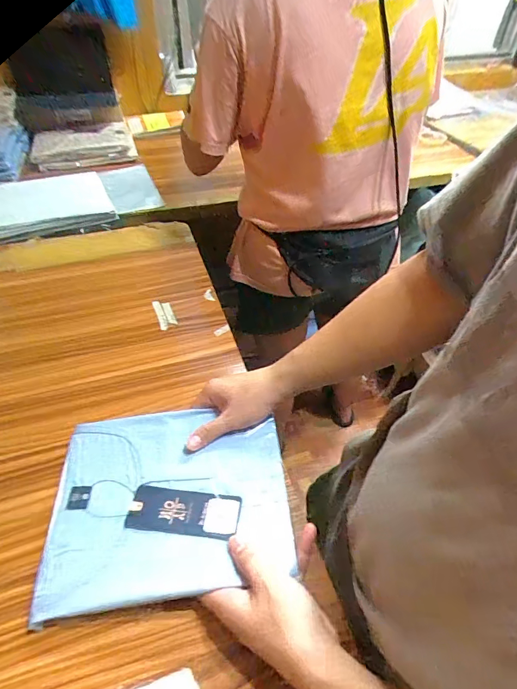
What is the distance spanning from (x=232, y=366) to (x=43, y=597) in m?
0.34

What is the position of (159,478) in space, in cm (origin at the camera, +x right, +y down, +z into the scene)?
(-11.3, 15.3, 46.1)

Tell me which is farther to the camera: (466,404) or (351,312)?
(351,312)

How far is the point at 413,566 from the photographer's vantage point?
276mm

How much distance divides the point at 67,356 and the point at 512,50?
201.3 cm

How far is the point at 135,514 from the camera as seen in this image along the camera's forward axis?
0.43 m

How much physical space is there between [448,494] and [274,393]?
0.25 m

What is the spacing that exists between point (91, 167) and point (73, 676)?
1.03 m

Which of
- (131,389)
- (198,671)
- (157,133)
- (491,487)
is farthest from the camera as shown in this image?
(157,133)

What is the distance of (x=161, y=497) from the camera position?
1.456ft

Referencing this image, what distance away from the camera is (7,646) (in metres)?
0.37

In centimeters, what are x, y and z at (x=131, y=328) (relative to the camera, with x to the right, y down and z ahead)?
(-20.7, -2.6, 65.8)

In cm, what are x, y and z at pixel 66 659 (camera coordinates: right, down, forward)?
(-17.2, 28.3, 36.4)

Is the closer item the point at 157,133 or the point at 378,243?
the point at 378,243

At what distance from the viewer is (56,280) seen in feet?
2.42

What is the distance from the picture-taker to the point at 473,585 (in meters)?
0.23

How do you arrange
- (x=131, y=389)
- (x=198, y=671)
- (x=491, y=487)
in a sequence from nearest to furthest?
1. (x=491, y=487)
2. (x=198, y=671)
3. (x=131, y=389)

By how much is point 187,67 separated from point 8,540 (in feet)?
4.34

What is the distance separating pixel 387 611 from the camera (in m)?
0.30

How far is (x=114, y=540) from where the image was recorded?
0.41 m

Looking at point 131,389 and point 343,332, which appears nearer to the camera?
point 343,332

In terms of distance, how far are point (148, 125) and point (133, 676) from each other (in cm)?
127.0

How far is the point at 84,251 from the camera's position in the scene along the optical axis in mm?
808
